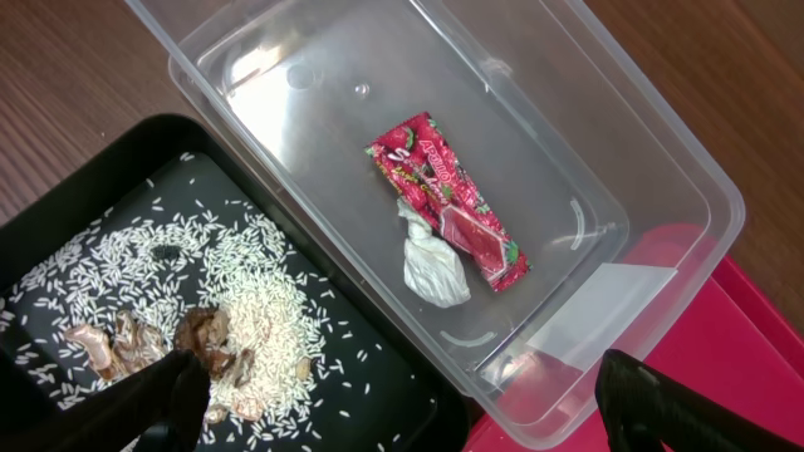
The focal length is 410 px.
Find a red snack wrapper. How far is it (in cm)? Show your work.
Location: (415, 157)
Edges: (394, 128), (513, 282)
Size in pixels = sqrt((513 - 394)**2 + (282 - 128)**2) = 195 px
True size ~ 13.4 cm
Depth = focal length * true size / size in pixels = 410 * 13.4 / 195 = 28.2 cm
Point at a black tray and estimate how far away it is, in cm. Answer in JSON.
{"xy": [417, 401], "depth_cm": 27.8}
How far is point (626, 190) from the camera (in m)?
0.295
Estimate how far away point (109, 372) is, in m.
0.244
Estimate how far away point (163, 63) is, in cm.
27.9
